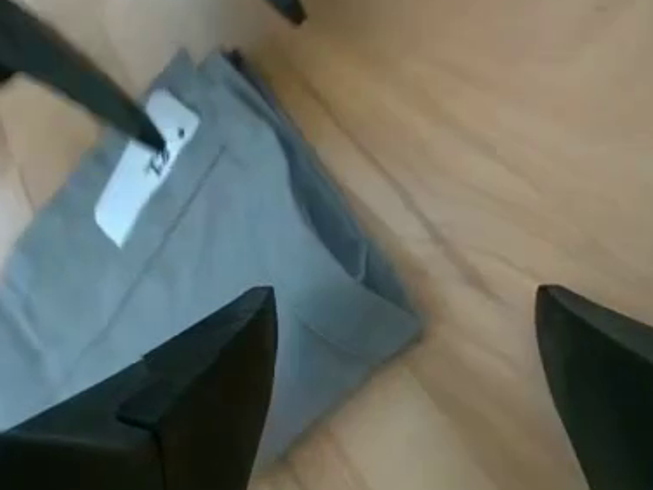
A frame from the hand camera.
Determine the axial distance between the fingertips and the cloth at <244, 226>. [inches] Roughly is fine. Roughly 2 inches ahead of the tips.
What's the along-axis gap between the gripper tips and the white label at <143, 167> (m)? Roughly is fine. I'd say 0.08 metres.
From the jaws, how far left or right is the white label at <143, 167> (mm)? Looks like 82 millimetres to the left.
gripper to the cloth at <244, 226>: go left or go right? Easy: left.
